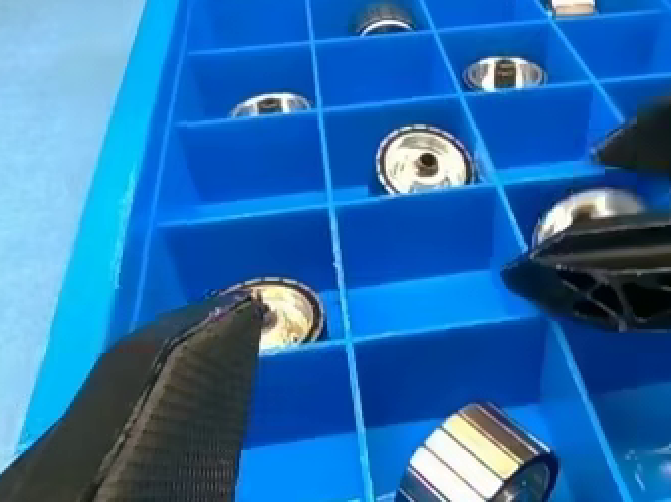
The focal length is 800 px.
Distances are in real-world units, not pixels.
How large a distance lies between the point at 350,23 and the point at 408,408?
7.74 inches

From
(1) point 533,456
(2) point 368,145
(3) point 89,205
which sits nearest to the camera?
(1) point 533,456

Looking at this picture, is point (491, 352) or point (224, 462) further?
point (491, 352)

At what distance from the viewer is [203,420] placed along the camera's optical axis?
0.284ft

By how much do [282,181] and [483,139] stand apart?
0.07 metres

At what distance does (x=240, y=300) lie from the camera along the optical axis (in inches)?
3.95

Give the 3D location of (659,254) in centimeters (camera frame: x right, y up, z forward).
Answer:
(7.3, -0.1, 17.2)

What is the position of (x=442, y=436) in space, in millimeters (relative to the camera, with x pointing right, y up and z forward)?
(25, -42, 184)

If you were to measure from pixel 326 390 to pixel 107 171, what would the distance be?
87 millimetres

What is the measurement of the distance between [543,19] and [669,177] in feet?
0.37

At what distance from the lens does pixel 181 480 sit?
8.0cm

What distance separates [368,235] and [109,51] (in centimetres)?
21.7

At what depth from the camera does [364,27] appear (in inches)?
13.31

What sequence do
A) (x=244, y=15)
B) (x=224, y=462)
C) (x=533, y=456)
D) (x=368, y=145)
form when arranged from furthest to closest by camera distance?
1. (x=244, y=15)
2. (x=368, y=145)
3. (x=533, y=456)
4. (x=224, y=462)

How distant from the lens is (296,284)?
23.0 centimetres

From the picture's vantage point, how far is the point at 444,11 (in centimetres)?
35.4

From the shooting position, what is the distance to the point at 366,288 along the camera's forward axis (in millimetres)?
259

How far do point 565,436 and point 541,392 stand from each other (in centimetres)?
1.9

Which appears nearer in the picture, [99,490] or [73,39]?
[99,490]

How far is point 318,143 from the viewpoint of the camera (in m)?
0.28

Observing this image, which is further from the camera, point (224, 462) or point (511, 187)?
point (511, 187)

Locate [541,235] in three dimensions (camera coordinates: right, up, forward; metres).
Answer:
(0.063, 0.005, 0.239)

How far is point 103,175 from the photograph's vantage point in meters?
0.23
